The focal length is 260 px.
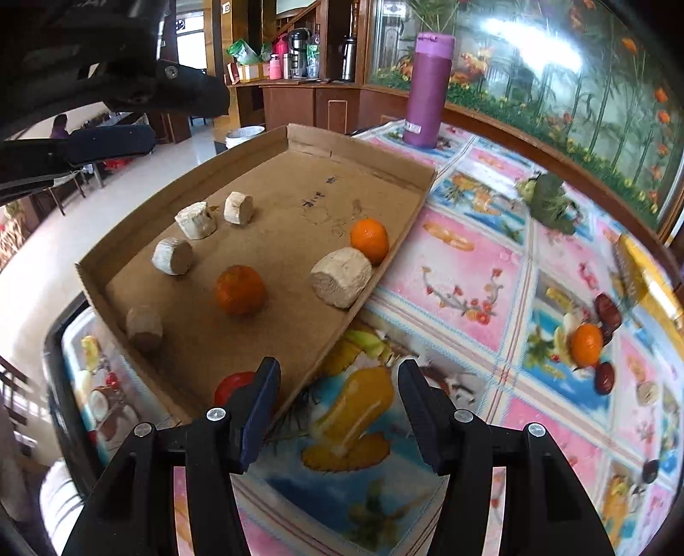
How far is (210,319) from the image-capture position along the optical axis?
157 millimetres

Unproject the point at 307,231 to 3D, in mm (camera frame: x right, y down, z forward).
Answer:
(-25, -52, 211)

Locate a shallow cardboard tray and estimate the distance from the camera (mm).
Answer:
(364, 146), 262 mm

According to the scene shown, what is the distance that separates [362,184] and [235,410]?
0.827ft

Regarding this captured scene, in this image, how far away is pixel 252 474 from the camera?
0.109m

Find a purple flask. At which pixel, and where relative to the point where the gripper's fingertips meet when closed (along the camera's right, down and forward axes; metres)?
(428,90), offset (0.141, -0.361, 0.174)

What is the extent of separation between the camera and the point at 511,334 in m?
0.168

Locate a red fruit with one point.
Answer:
[233,387]

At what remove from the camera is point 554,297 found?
0.626ft

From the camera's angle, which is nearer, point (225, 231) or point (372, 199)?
point (225, 231)

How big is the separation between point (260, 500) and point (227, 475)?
0.255ft

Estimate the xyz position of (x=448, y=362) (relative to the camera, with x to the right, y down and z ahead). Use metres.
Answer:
(0.071, 0.043, 0.154)

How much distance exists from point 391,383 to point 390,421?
23 millimetres

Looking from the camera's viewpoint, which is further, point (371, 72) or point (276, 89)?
point (276, 89)

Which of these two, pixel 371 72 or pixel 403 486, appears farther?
pixel 371 72

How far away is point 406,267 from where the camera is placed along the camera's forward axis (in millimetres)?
204

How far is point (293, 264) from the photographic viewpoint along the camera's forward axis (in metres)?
0.189

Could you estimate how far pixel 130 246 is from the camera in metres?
0.179

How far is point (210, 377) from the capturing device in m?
0.136

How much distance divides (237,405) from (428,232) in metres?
0.218
